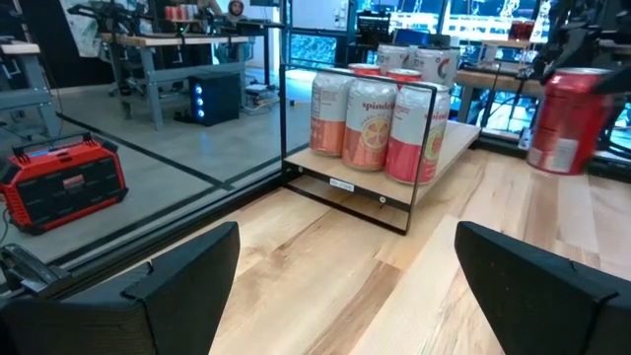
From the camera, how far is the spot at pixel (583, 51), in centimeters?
37.3 cm.
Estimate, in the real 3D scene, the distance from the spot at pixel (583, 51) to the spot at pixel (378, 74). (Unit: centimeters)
It's about 24.2 cm.
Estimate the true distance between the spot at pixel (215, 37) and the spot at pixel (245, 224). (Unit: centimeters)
approx 302.7 cm
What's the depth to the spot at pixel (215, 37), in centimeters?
294.3 cm or so.
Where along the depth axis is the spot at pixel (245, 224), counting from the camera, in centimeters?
Maybe 38.4 cm.
